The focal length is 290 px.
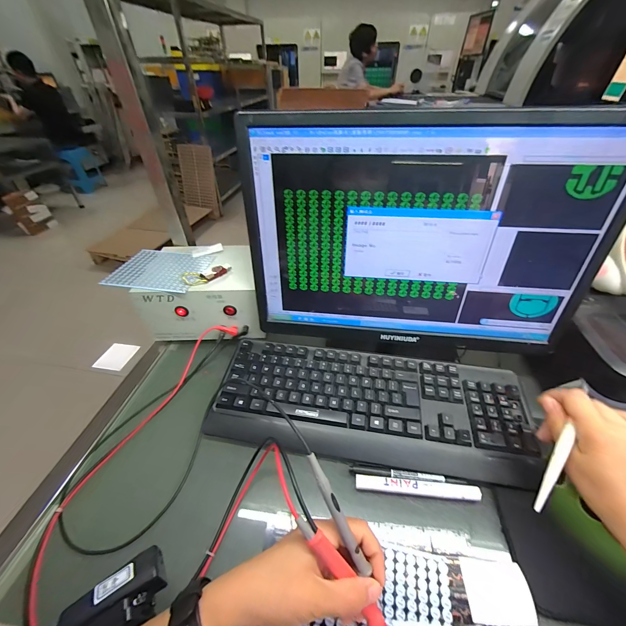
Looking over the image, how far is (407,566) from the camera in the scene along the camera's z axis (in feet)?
0.922

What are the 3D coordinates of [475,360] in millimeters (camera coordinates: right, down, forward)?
(280, 82, 486)

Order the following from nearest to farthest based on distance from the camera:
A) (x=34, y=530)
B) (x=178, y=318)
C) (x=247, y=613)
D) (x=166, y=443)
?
(x=247, y=613), (x=34, y=530), (x=166, y=443), (x=178, y=318)

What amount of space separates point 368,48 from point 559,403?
2744 millimetres

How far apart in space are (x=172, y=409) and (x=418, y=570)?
1.198 feet

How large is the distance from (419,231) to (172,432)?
439 millimetres

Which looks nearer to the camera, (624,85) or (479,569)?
(479,569)

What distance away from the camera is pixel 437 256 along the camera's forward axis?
366 millimetres

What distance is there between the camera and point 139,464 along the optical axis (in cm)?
38.1

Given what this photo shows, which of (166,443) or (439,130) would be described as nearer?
(439,130)

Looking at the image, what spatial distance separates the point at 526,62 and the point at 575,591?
8.258 feet

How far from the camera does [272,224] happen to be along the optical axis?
377 mm

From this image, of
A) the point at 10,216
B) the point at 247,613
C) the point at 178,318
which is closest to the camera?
the point at 247,613

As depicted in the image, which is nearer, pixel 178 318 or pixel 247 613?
pixel 247 613

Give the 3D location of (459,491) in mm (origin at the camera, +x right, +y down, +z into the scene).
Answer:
(172, 209, 332)

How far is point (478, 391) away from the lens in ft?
1.313

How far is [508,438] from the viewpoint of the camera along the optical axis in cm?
35.9

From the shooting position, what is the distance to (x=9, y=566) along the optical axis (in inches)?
11.47

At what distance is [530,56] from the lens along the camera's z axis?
5.536ft

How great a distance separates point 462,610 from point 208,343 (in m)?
0.465

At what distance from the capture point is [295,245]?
0.389 metres

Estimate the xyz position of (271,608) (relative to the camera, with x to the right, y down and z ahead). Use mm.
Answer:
(-32, 225, 217)

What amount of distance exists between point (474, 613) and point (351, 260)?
0.381 metres
